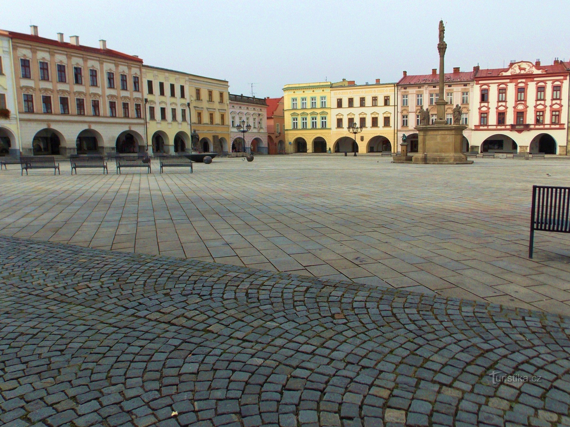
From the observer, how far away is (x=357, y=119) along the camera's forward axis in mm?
68029

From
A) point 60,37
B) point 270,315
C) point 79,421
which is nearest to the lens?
point 79,421

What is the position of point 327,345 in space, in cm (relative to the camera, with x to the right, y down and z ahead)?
(30, 95, 333)

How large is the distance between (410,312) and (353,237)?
3018 millimetres

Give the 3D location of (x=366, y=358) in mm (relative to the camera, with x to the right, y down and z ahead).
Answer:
(549, 978, 3118)

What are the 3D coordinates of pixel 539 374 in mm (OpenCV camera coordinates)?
(1596, 1013, 2897)

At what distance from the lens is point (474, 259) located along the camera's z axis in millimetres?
5654

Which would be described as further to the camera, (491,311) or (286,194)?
(286,194)

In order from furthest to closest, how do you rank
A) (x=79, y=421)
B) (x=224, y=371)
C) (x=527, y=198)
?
(x=527, y=198) > (x=224, y=371) > (x=79, y=421)

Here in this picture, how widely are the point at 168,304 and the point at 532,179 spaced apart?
16.4 meters

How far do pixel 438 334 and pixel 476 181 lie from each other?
555 inches

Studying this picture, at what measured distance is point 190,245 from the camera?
6575mm

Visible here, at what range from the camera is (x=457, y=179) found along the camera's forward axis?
17.1 m

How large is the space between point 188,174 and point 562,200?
18001mm

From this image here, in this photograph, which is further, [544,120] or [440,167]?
[544,120]

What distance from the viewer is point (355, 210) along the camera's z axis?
9526 mm

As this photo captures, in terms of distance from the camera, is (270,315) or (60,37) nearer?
(270,315)

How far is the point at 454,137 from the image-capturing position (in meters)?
28.0

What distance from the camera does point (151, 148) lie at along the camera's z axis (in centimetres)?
5543

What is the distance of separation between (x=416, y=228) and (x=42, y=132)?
158 ft

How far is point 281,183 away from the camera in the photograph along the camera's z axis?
16064 millimetres

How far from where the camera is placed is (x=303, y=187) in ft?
47.6

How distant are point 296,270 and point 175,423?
3.00 metres
